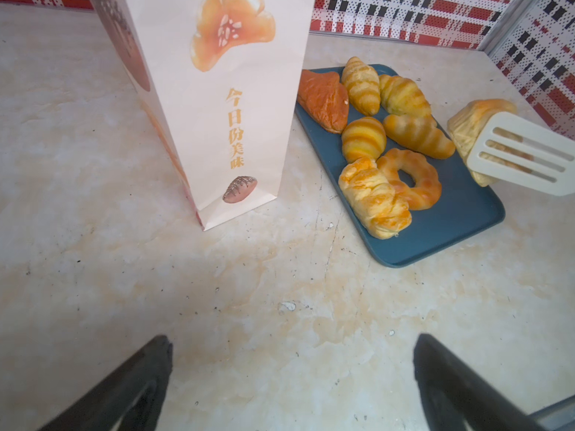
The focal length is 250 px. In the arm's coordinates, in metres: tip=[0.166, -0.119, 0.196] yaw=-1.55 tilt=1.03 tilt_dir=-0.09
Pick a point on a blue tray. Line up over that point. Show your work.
Blue tray: pixel (468, 209)
Spot straight below the gripper: (256, 366)
Error right in the picture ≈ 0.329 m
Error up in the picture ≈ 0.202 m
Picture right, in the arm's axes = (cos(yaw), sin(yaw)) = (cos(-1.55), sin(-1.55)) = (0.021, -1.000)
Picture up, in the arm's axes = (-sin(yaw), cos(yaw)) = (1.000, 0.021)
Move = error right × picture right + error up × picture up = 0.329 × (0.021, -1.000) + 0.202 × (1.000, 0.021) = (0.209, -0.325) m
New position = tip + move = (0.166, -0.119) + (0.209, -0.325) = (0.375, -0.444) m
Length of the move = √(0.209² + (-0.325)²) = 0.386 m
Lined up already (within 0.02 m)? 0.386 ≥ 0.02, so no
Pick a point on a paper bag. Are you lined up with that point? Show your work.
Paper bag: pixel (211, 48)
Spot straight below the gripper: (256, 366)
Error right in the picture ≈ -0.051 m
Error up in the picture ≈ 0.154 m
Picture right, in the arm's axes = (cos(yaw), sin(yaw)) = (cos(-1.55), sin(-1.55)) = (0.021, -1.000)
Picture up, in the arm's axes = (-sin(yaw), cos(yaw)) = (1.000, 0.021)
Move = error right × picture right + error up × picture up = -0.051 × (0.021, -1.000) + 0.154 × (1.000, 0.021) = (0.153, 0.054) m
New position = tip + move = (0.166, -0.119) + (0.153, 0.054) = (0.319, -0.065) m
Length of the move = √(0.153² + 0.054²) = 0.162 m
Lined up (within 0.02 m)? 0.162 ≥ 0.02, so no
